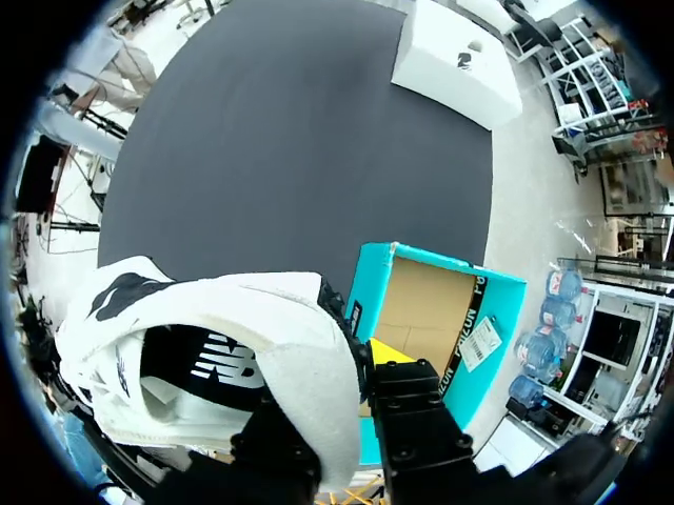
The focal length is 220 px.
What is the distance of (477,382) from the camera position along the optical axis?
13.81 inches

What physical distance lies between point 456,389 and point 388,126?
0.598 meters

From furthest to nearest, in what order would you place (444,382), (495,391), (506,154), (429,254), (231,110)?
(495,391), (506,154), (444,382), (231,110), (429,254)

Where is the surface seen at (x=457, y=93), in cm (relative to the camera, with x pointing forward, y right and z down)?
(36.0, 24.0, -38.2)

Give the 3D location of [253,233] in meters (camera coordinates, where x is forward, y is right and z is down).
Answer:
(0.368, -0.179, -0.047)

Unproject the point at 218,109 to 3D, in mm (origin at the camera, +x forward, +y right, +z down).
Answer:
(328, -289, -320)

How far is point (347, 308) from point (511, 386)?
243.6cm

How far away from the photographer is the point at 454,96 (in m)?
0.377

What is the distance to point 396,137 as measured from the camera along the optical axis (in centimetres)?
40.7

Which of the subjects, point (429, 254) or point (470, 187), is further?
point (470, 187)

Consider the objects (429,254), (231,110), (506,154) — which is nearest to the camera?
(429,254)

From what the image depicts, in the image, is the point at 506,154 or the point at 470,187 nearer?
the point at 470,187

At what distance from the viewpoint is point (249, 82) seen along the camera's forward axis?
33.5 centimetres

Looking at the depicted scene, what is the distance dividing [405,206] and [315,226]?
0.180m

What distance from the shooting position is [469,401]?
34.8 centimetres

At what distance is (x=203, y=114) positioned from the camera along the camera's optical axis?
1.054ft

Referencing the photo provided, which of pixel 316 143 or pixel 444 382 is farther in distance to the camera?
pixel 444 382

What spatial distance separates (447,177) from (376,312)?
0.350 m

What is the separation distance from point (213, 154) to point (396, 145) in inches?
14.71

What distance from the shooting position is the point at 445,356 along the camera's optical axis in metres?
0.461

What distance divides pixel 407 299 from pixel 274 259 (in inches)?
10.47

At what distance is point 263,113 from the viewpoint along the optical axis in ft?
1.153

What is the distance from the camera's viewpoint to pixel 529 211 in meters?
1.466
